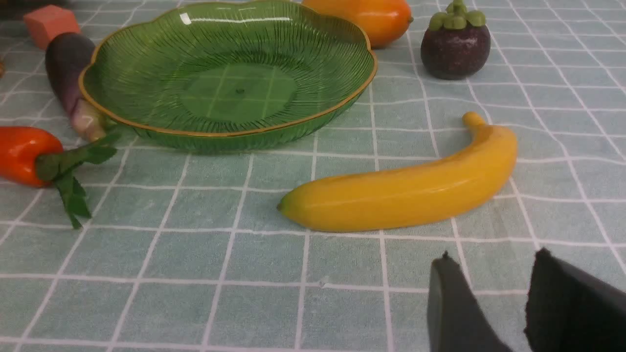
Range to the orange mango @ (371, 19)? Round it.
about 45 cm
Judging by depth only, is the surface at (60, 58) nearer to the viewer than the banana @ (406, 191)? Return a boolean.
false
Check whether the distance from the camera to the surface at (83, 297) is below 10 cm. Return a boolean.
false
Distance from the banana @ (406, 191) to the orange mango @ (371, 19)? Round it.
about 25 cm
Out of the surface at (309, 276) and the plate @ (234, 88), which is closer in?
the surface at (309, 276)
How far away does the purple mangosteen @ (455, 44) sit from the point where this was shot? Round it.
about 40 cm
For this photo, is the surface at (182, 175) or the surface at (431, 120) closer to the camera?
the surface at (182, 175)
